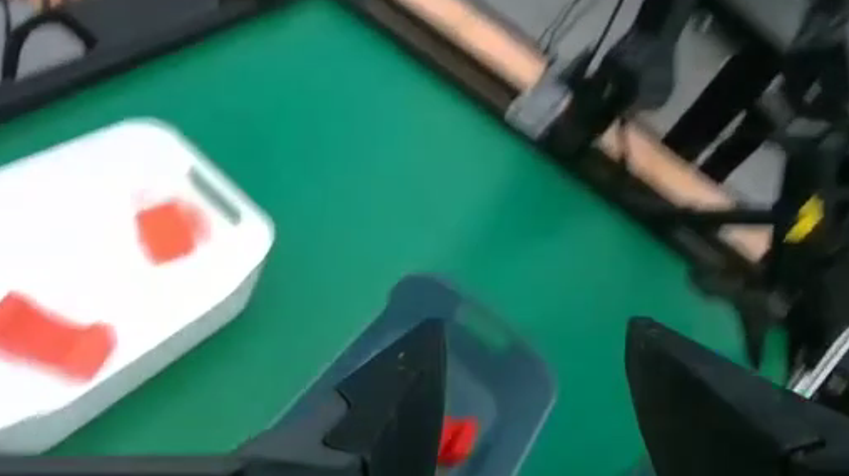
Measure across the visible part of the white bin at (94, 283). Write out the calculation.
Physical size ≈ 15.8 cm
Opposite edges: (41, 152), (130, 390)
Apparent size = √((130 - 41)² + (390 - 152)²) = 254 px
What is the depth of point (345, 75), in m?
0.600
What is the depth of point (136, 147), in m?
0.374
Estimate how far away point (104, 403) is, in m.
0.332
